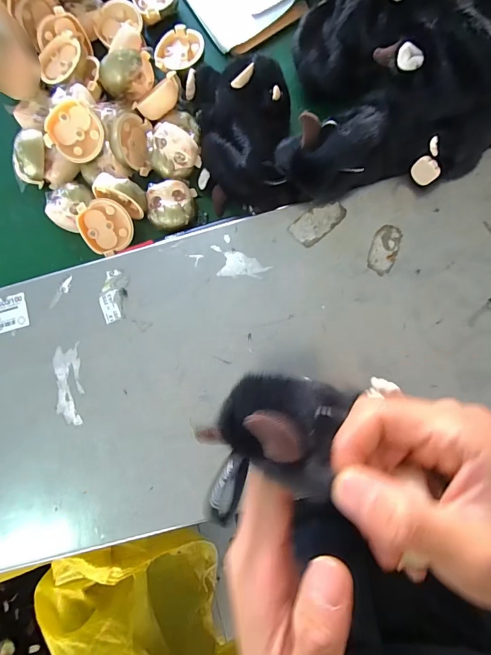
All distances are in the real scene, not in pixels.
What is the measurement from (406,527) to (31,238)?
0.392m

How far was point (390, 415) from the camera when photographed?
0.547 feet

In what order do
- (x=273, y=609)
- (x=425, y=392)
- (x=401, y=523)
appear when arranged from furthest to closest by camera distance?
(x=425, y=392) > (x=273, y=609) > (x=401, y=523)

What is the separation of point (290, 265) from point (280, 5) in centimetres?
26.7

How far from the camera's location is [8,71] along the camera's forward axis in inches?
13.89

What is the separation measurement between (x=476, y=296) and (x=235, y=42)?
33.4 cm

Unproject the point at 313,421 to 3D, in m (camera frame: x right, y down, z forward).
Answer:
(0.033, 0.045, 0.176)

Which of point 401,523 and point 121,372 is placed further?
point 121,372

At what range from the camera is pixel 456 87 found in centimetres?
26.0

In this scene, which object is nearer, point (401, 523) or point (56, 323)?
point (401, 523)

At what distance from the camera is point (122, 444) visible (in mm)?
313

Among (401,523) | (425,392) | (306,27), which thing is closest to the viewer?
(401,523)

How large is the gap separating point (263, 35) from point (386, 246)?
0.824 feet

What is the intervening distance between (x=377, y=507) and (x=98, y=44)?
0.475m

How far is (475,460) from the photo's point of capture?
15.5 centimetres

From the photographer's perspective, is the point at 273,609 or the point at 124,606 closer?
the point at 273,609

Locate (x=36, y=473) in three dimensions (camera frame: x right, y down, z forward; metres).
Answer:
(-0.178, 0.124, 0.311)

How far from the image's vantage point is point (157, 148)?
337 mm

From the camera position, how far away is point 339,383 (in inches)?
11.84

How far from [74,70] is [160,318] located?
0.251 m

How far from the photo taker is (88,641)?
1.432 feet

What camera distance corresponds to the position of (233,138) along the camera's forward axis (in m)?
0.333

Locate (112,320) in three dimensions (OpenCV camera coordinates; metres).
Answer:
(-0.118, -0.006, 0.324)
